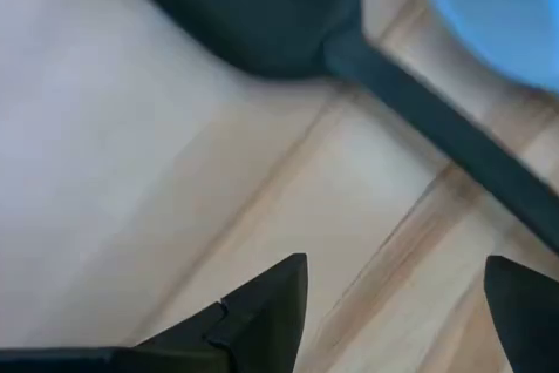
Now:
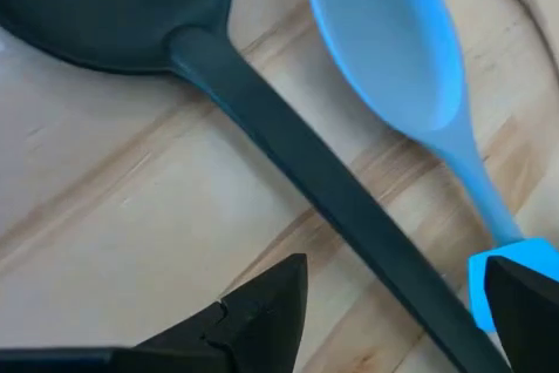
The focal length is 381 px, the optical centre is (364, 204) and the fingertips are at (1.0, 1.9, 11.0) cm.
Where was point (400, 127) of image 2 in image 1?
[521, 77]
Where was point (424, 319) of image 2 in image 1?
out of view
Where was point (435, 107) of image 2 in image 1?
[557, 52]
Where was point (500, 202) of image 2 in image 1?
out of view
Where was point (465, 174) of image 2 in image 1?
out of view
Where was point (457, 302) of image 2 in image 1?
out of view
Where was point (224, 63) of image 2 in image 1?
[366, 55]
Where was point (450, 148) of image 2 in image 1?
out of view
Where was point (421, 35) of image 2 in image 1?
out of view
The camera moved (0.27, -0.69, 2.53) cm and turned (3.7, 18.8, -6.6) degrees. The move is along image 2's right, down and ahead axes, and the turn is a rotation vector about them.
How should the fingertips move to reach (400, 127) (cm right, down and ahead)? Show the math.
Match in image 1: (521, 77)
Lens distortion: small
Without the rotation = (521, 77) rotated by (-3.7, -18.8, 6.6) degrees = (397, 123)
Disparity in y = 123 − 127 = -4 px, too small to triangulate
Depth by eye ≈ 14.3 cm
Right of the camera = (x − centre x) × depth ÷ focal length = (400 − 364) × 14.3 ÷ 381 = 1.4 cm
Down from the camera = (y − centre y) × depth ÷ focal length = (127 − 204) × 14.3 ÷ 381 = -2.9 cm
From the fingertips = (right, down, depth) − fingertips = (1.4, -2.9, 14.3) − (1.0, 1.9, 11.0) = (0.4, -4.8, 3.3) cm
Would the fingertips close on that exact spot? no
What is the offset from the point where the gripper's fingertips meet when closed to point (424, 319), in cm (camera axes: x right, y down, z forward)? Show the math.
Match in image 1: out of view, so can't triangulate
Depth by eye ≈ 14.8 cm
Right of the camera = (x − centre x) × depth ÷ focal length = (424 − 364) × 14.8 ÷ 381 = 2.3 cm
Down from the camera = (y − centre y) × depth ÷ focal length = (319 − 204) × 14.8 ÷ 381 = 4.5 cm
From the fingertips = (right, down, depth) − fingertips = (2.3, 4.5, 14.8) − (1.0, 1.9, 11.0) = (1.3, 2.6, 3.8) cm
Would the fingertips close on that exact spot? no
